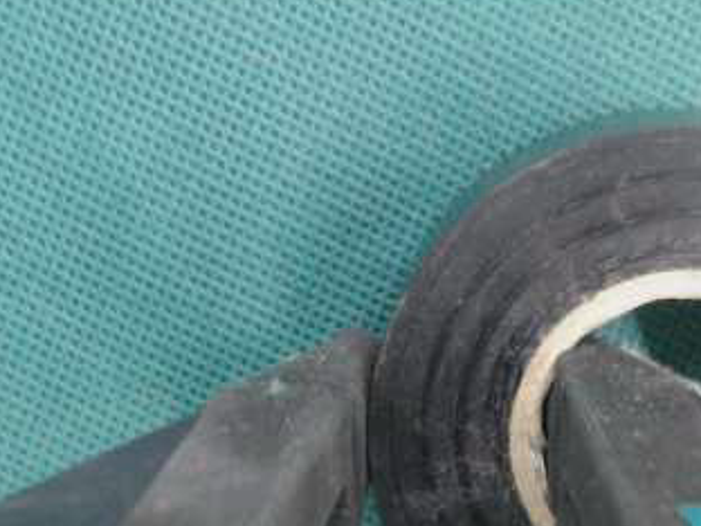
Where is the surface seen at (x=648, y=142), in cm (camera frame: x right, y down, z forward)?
(2.8, -1.1, 13.2)

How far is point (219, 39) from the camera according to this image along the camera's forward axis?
162 millimetres

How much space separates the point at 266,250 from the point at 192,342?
14 millimetres

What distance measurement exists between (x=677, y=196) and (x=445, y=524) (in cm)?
3.9

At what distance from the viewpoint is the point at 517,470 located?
0.135 meters

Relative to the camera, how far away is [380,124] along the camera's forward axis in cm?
16.3

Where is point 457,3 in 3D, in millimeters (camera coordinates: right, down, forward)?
(12, -29, 161)

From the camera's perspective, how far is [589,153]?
13.2 centimetres

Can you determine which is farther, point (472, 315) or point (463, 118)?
point (463, 118)

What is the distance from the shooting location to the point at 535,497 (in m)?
0.135

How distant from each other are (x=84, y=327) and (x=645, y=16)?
7.4 cm

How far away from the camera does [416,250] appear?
0.542 feet

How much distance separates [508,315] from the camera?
0.439 feet

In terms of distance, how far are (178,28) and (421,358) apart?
2.02 inches

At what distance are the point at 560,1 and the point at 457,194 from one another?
0.025 m

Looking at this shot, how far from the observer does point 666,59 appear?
0.160 metres

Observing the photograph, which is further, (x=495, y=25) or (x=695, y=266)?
(x=495, y=25)

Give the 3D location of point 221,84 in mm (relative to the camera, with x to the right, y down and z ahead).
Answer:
(-14, -20, 163)

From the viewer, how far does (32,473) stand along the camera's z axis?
0.416 feet

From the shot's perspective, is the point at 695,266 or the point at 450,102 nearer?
the point at 695,266
